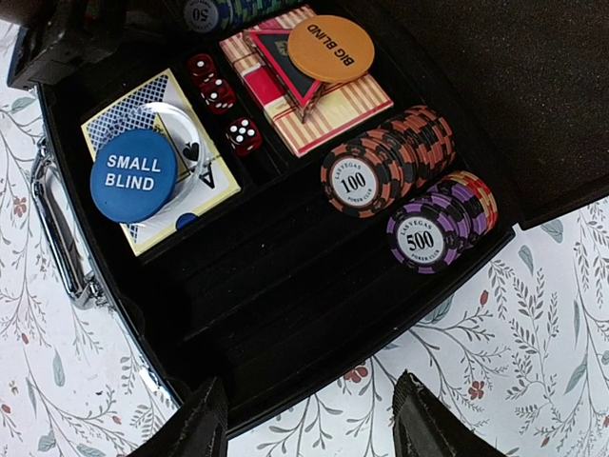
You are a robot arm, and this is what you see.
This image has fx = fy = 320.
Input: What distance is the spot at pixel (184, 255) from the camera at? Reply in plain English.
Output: 6.5 in from the camera.
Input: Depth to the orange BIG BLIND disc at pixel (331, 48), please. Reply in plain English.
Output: About 6.2 in.
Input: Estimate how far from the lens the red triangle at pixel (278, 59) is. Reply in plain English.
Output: 6.3 in or so.
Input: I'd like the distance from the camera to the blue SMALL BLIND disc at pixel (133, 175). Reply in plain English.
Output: Depth: 5.5 in.
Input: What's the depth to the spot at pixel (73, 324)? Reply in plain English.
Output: Its depth is about 6.4 in.
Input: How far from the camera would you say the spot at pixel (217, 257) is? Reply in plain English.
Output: That's 6.6 in.
